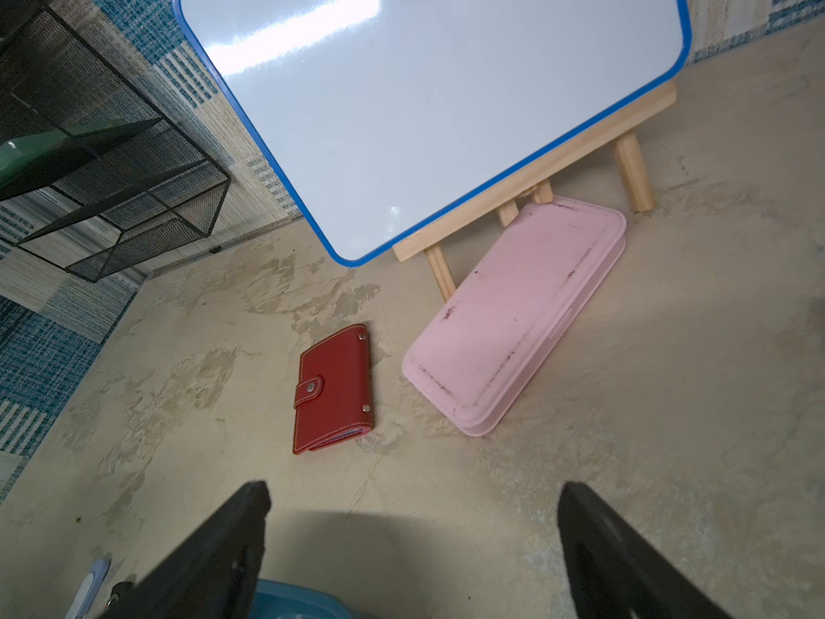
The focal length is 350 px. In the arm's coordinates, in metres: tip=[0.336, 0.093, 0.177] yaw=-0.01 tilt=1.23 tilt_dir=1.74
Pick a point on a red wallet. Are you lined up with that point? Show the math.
Red wallet: at (334, 418)
Where the gripper would land if lowered vertically: (533, 577)
Gap right in the image ≈ -0.145 m
Gap up in the image ≈ 0.110 m
Image right, in the arm's axes = (cos(yaw), sin(yaw)) = (cos(-0.01), sin(-0.01)) = (1.000, -0.010)
Image up, in the arm's axes = (-sin(yaw), cos(yaw)) = (0.010, 1.000)
Move = gap right × image right + gap up × image up = -0.145 × (1.000, -0.010) + 0.110 × (0.010, 1.000) = (-0.144, 0.111) m
New position = tip + move = (0.336, 0.093) + (-0.144, 0.111) = (0.192, 0.204) m
Length of the move = √((-0.144)² + 0.111²) = 0.182 m
Lined up (within 0.02 m)? 0.182 ≥ 0.02, so no
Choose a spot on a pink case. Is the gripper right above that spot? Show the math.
Pink case: at (472, 362)
Where the gripper would land if lowered vertically: (533, 577)
Gap right in the image ≈ -0.012 m
Gap up in the image ≈ 0.120 m
Image right, in the arm's axes = (cos(yaw), sin(yaw)) = (cos(-0.01), sin(-0.01)) = (1.000, -0.010)
Image up, in the arm's axes = (-sin(yaw), cos(yaw)) = (0.010, 1.000)
Move = gap right × image right + gap up × image up = -0.012 × (1.000, -0.010) + 0.120 × (0.010, 1.000) = (-0.011, 0.120) m
New position = tip + move = (0.336, 0.093) + (-0.011, 0.120) = (0.325, 0.213) m
Length of the move = √((-0.011)² + 0.120²) = 0.121 m
Lined up (within 0.02 m)? 0.121 ≥ 0.02, so no
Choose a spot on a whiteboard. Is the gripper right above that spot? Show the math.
Whiteboard: at (396, 101)
Where the gripper would land if lowered vertically: (533, 577)
Gap right in the image ≈ -0.010 m
Gap up in the image ≈ 0.245 m
Image right, in the arm's axes = (cos(yaw), sin(yaw)) = (cos(-0.01), sin(-0.01)) = (1.000, -0.010)
Image up, in the arm's axes = (-sin(yaw), cos(yaw)) = (0.010, 1.000)
Move = gap right × image right + gap up × image up = -0.010 × (1.000, -0.010) + 0.245 × (0.010, 1.000) = (-0.008, 0.245) m
New position = tip + move = (0.336, 0.093) + (-0.008, 0.245) = (0.328, 0.338) m
Length of the move = √((-0.008)² + 0.245²) = 0.245 m
Lined up (within 0.02 m)? 0.245 ≥ 0.02, so no
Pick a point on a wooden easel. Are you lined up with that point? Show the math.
Wooden easel: at (616, 130)
Where the gripper would land if lowered vertically: (533, 577)
Gap right in the image ≈ 0.128 m
Gap up in the image ≈ 0.229 m
Image right, in the arm's axes = (cos(yaw), sin(yaw)) = (cos(-0.01), sin(-0.01)) = (1.000, -0.010)
Image up, in the arm's axes = (-sin(yaw), cos(yaw)) = (0.010, 1.000)
Move = gap right × image right + gap up × image up = 0.128 × (1.000, -0.010) + 0.229 × (0.010, 1.000) = (0.130, 0.228) m
New position = tip + move = (0.336, 0.093) + (0.130, 0.228) = (0.466, 0.321) m
Length of the move = √(0.130² + 0.228²) = 0.262 m
Lined up (within 0.02 m)? 0.262 ≥ 0.02, so no
